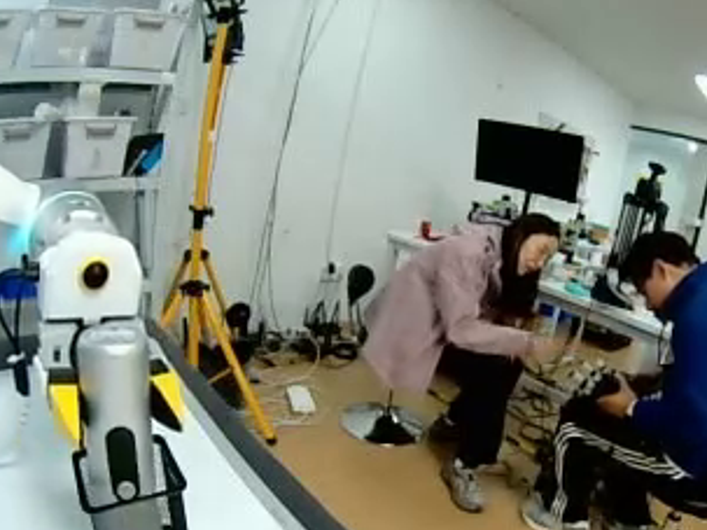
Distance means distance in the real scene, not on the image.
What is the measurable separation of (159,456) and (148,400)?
0.243ft

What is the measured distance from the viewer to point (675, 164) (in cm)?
485.3

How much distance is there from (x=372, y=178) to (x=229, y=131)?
1.034 metres

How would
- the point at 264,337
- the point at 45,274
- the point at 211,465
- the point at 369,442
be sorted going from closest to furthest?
the point at 45,274, the point at 211,465, the point at 369,442, the point at 264,337

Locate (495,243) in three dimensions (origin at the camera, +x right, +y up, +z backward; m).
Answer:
(0.505, 0.082, -1.716)

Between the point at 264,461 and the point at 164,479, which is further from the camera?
the point at 264,461

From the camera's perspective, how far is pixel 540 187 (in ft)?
7.972

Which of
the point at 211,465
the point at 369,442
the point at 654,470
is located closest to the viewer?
the point at 211,465

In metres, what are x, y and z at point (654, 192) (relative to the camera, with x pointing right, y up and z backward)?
(2.548, 0.736, -3.685)

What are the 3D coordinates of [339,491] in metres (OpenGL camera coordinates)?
(-0.073, -0.787, -1.610)

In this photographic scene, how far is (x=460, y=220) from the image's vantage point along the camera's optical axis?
12.411 ft

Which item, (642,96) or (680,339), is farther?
(642,96)

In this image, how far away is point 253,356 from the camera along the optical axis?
2.692 m

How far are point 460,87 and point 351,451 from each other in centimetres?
274.7

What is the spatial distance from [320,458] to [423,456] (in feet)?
1.386

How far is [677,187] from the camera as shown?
15.910 ft

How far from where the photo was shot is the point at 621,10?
9.628 ft

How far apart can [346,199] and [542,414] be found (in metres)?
1.755

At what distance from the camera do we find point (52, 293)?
325 millimetres

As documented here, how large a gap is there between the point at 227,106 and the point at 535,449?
7.643ft

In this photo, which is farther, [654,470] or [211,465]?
[654,470]

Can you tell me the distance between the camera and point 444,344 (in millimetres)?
1711

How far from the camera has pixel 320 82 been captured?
282.6 cm
